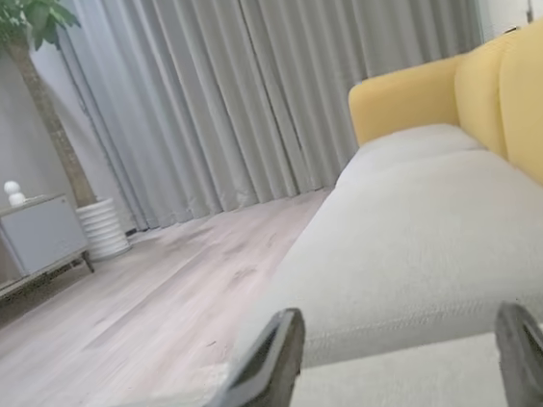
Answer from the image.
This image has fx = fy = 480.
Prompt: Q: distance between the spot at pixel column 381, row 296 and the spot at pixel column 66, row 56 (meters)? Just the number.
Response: 3.97

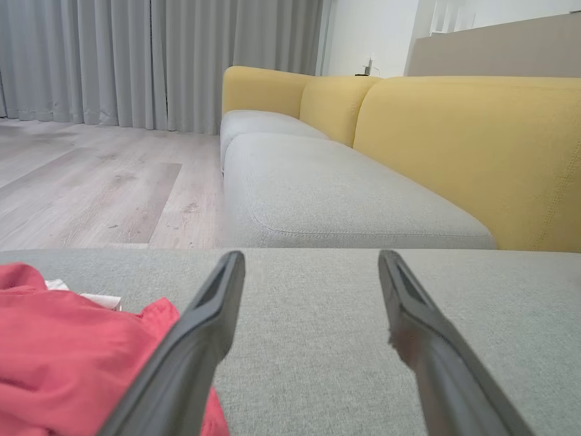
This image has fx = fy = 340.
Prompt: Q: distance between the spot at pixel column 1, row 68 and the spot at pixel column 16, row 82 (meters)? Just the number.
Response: 0.15

